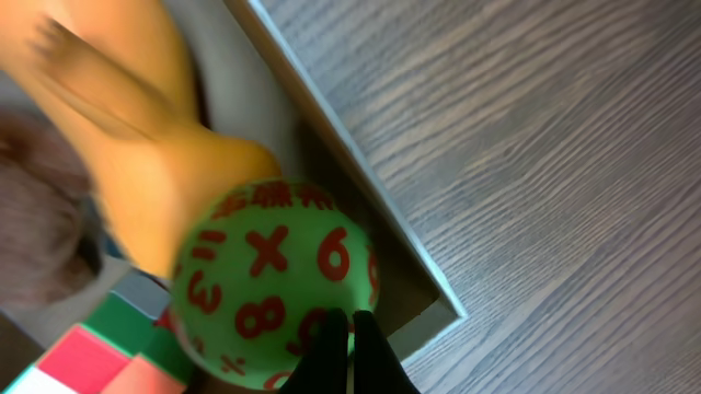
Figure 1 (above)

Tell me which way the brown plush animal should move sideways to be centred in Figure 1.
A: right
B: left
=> A
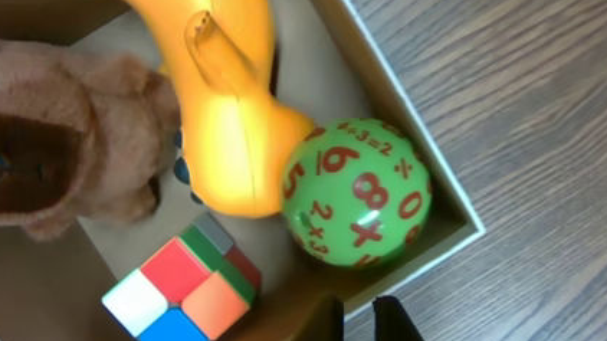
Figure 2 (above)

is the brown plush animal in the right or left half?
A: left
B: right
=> A
